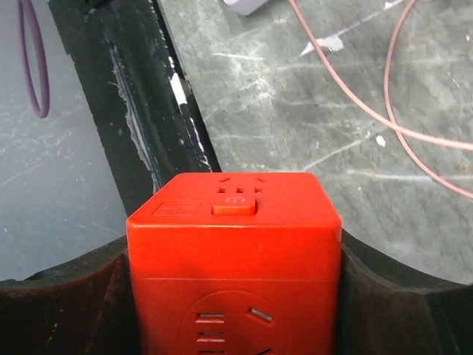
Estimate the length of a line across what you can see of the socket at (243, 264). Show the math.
Real span ≈ 5.6 cm
Opposite edges: (129, 264), (339, 264)
Apparent span = 339 − 129 = 210 px
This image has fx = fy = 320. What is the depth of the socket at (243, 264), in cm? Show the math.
Depth = focal length × real span / apparent span = 320 × 5.6 / 210 = 8.5 cm
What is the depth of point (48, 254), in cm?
41.0
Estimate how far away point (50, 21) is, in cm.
35.9
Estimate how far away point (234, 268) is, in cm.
8.6
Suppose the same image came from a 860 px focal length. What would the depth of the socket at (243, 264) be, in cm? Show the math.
Depth = focal length × real span / apparent span = 860 × 5.6 / 210 = 22.9 cm
